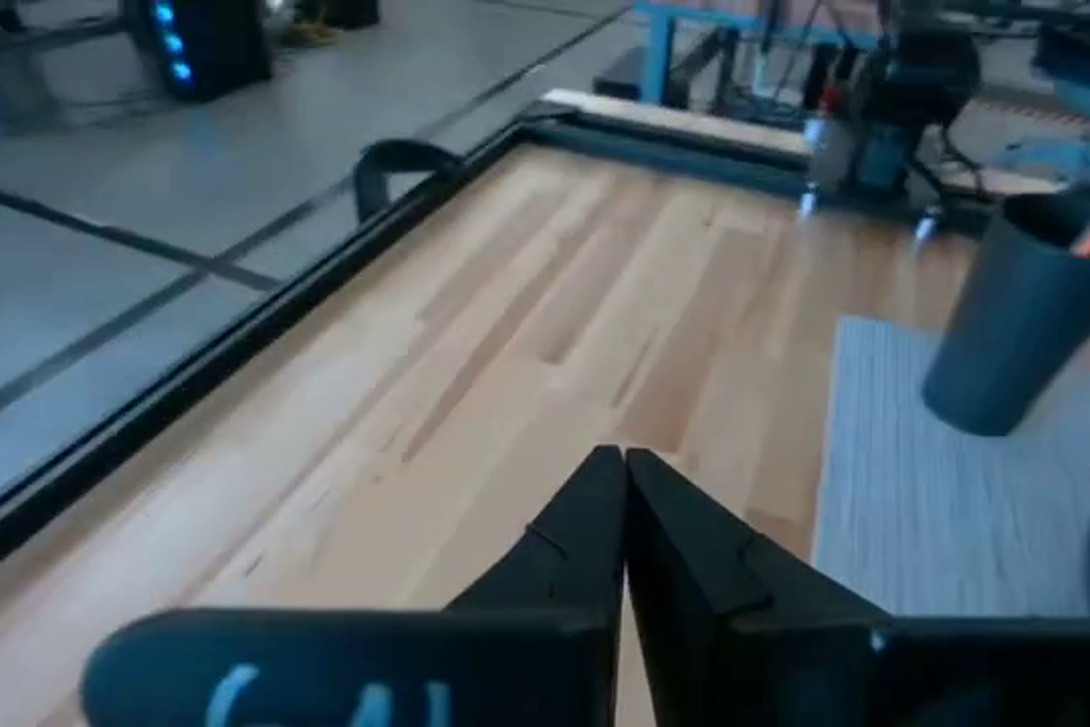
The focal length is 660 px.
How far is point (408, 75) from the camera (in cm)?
344.9
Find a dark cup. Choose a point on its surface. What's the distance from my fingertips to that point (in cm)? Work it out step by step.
Where the fingertips would meet: at (634, 483), depth: about 11.0 cm
Dark cup: at (1042, 293), depth: about 33.4 cm
Forward = object depth - fingertip depth = 33.4 - 11.0 = 22.4 cm
Right of the fingertips: about 23.2 cm
Down from the fingertips: about -5.8 cm
Total distance = sqrt(forward^2 + right^2 + down^2) = sqrt(22.4^2 + 23.2^2 + (-5.8)^2) = 32.8 cm
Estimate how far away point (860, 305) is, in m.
0.509
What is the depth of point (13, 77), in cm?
279.5
